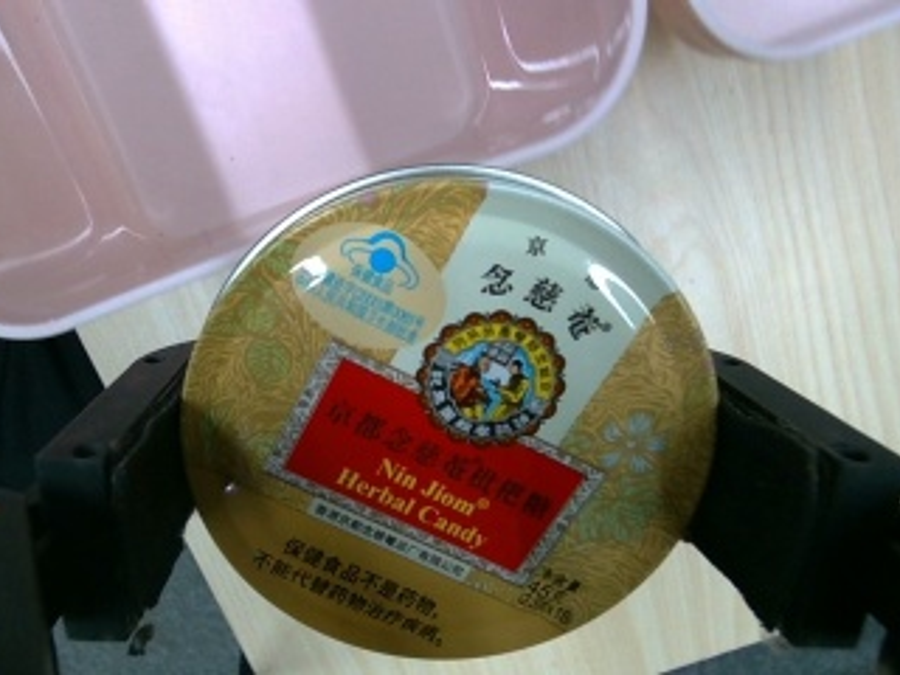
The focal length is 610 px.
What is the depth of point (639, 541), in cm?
7.4
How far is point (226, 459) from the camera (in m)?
0.073
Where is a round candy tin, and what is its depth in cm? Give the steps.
Location: (442, 414)
Edges: (218, 298), (681, 530)
Size in the image = sqrt((681 - 218)^2 + (530 - 298)^2) = 518 px
True size: about 6.1 cm
Depth = focal length * true size / size in the image = 610 * 6.1 / 518 = 7.2 cm
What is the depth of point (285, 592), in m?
0.077
